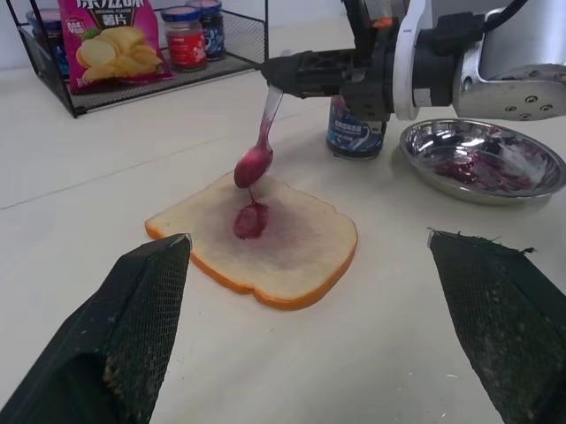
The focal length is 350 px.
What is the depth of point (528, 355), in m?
0.06
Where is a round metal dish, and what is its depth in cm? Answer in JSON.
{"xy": [416, 152], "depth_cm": 34.2}
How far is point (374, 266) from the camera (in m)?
0.24
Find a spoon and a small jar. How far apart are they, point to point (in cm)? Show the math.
Spoon: at (263, 141), depth ≈ 27.5 cm
Small jar: at (354, 134), depth ≈ 33.0 cm
Offset across the image ≈ 8.5 cm
Depth offset = 33.0 - 27.5 = 5.5 cm
Straight-line distance = sqrt(offset across the image^2 + depth offset^2) = sqrt(8.5^2 + 5.5^2) = 10.1 cm
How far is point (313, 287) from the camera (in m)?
0.21
